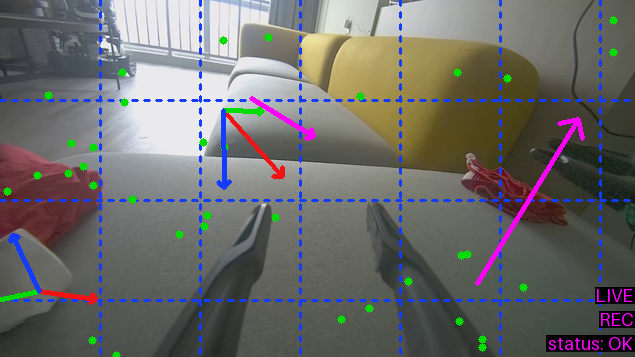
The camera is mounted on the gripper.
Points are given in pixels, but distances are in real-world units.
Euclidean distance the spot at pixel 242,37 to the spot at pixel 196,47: 1.33 metres
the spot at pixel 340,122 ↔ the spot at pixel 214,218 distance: 0.66 metres
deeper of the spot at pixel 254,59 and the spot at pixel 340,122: the spot at pixel 254,59
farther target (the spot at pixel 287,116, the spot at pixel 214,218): the spot at pixel 287,116
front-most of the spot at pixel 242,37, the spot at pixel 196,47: the spot at pixel 242,37
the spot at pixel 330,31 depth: 2.63 metres
